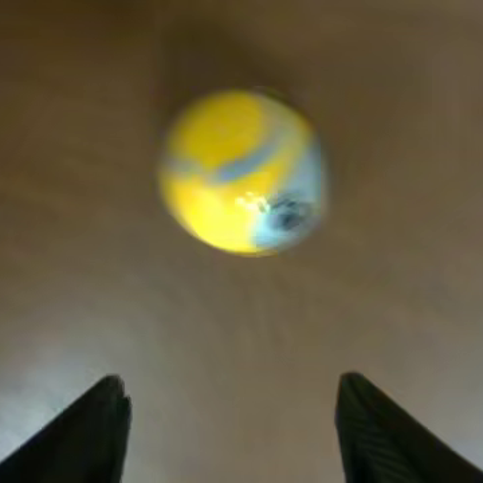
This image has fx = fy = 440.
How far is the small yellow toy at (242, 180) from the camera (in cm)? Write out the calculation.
True size: about 6.3 cm
Endpoints: (242, 91), (242, 254)
Size in pixels = 254 - 91 = 163 px
Depth = focal length * true size / size in pixels = 440 * 6.3 / 163 = 17.0 cm
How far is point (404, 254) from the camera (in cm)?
18.6
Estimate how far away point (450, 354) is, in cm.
18.5
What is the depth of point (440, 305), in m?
0.184
